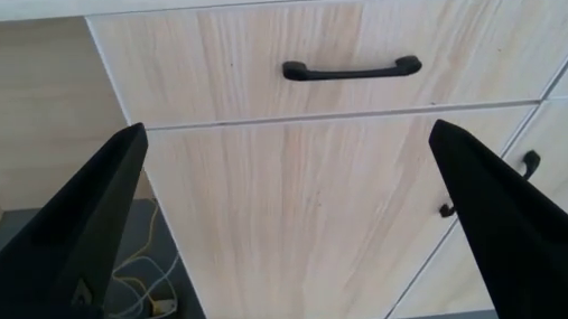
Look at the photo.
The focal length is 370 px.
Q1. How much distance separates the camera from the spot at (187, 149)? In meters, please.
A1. 0.444 m, roughly.

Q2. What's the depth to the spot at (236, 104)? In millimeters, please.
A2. Approximately 396 mm.

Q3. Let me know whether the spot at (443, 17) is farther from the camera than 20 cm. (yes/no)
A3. yes

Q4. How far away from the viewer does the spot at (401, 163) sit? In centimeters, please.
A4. I'd say 54.5 cm.

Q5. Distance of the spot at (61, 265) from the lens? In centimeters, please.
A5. I'd say 6.7 cm.

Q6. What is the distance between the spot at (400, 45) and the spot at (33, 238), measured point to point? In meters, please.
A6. Estimated: 0.362 m.

